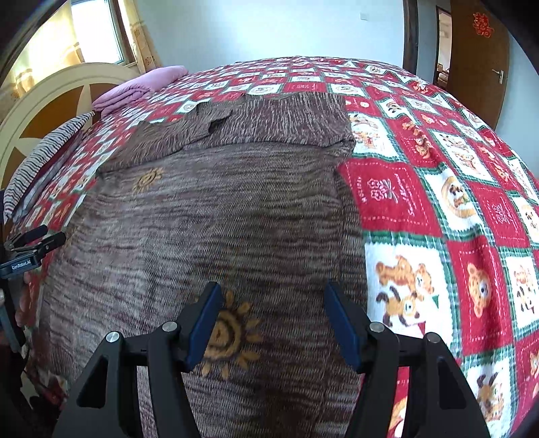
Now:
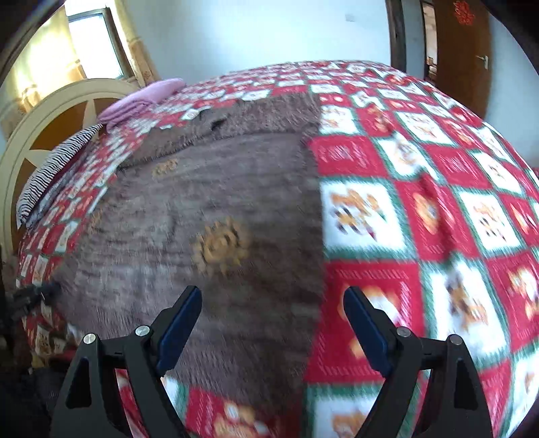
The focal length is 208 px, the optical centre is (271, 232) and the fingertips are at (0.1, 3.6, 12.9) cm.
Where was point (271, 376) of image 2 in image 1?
out of view
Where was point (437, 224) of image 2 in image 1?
[485, 306]
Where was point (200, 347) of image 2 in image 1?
out of view
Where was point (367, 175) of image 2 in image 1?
[420, 234]
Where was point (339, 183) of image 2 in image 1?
[387, 245]
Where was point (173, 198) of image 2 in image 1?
[153, 234]
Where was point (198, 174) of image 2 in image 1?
[186, 199]
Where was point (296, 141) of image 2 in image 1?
[322, 162]
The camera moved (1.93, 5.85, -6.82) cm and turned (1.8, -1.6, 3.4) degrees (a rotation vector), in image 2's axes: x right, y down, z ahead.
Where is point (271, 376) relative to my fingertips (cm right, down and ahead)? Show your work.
Match in image 1: out of view, so can't triangulate
Depth ≈ 11.9 cm
Right of the camera ≈ 0.0 cm
Down from the camera ≈ 10.1 cm
From the fingertips = (right, down, depth) − fingertips = (0.0, 10.1, 11.9) − (0.1, 3.6, 12.9) = (-0.1, 6.5, -1.0) cm
If I closed now, would that point be between the fingertips? no
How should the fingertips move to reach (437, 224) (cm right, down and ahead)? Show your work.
Match in image 1: (485, 306)
Lens distortion: too large to triangulate
Depth ≈ 15.0 cm
Right of the camera ≈ 15.6 cm
Down from the camera ≈ -0.7 cm
From the fingertips = (right, down, depth) − fingertips = (15.6, -0.7, 15.0) − (0.1, 3.6, 12.9) = (15.5, -4.3, 2.1) cm
If I closed now, would that point be between the fingertips? no
